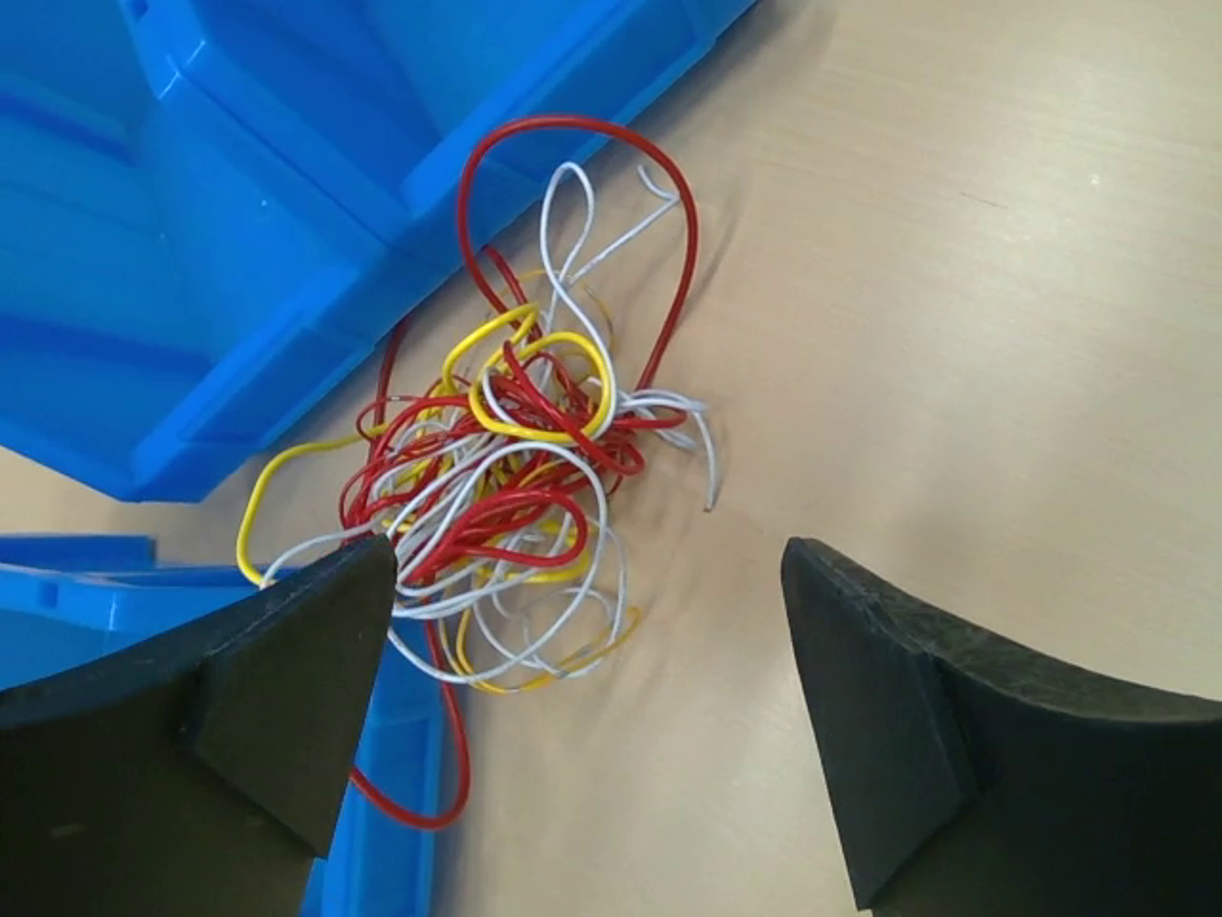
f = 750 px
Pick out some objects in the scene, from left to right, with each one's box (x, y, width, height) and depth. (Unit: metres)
blue plastic bin: [0, 537, 445, 380], 0.198 m
blue plastic bin: [0, 0, 420, 501], 0.340 m
blue plastic bin: [128, 0, 626, 273], 0.254 m
tangled colored wire: [237, 117, 481, 712], 0.227 m

